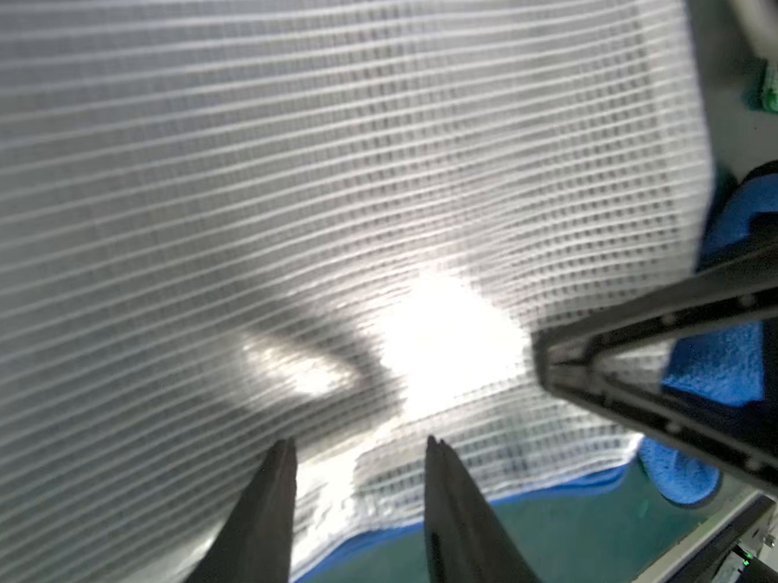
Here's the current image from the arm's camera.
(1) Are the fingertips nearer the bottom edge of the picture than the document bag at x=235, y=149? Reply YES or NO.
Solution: YES
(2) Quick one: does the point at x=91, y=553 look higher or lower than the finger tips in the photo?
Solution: lower
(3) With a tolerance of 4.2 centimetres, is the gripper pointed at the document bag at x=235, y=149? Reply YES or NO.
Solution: NO
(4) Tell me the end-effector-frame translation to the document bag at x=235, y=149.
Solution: left by 2.6 centimetres, then up by 7.0 centimetres, then forward by 1.4 centimetres
